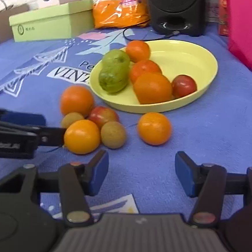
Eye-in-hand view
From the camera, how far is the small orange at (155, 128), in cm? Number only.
19.5
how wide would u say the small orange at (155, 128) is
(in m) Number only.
0.033
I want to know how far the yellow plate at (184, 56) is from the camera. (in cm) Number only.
34.7
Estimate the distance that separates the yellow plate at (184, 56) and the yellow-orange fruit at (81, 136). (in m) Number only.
0.230
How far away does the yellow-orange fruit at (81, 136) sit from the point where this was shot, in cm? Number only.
18.9
